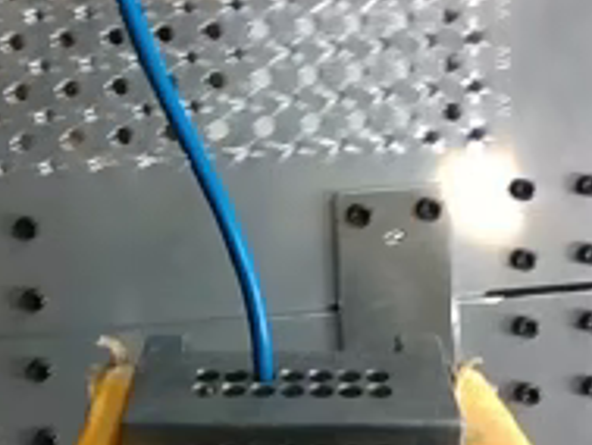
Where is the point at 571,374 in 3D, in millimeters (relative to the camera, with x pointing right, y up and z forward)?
(122, -68, 419)

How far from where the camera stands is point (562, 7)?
0.407m

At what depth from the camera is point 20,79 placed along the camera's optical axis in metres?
0.384

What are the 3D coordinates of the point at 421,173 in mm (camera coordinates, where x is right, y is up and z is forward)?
(53, 21, 405)

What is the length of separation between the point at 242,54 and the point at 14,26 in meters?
0.093

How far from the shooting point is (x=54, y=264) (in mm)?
391

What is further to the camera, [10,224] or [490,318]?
[490,318]

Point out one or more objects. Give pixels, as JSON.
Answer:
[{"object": "connector", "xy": [292, 412]}]

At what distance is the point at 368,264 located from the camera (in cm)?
40.1

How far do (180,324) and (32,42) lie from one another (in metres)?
0.130

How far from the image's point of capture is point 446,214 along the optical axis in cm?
40.1

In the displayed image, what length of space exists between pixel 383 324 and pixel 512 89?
0.114 metres

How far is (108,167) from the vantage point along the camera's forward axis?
0.391 metres

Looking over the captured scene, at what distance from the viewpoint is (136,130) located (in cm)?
39.1

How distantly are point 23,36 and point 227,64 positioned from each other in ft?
0.271

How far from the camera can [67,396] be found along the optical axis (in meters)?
0.396
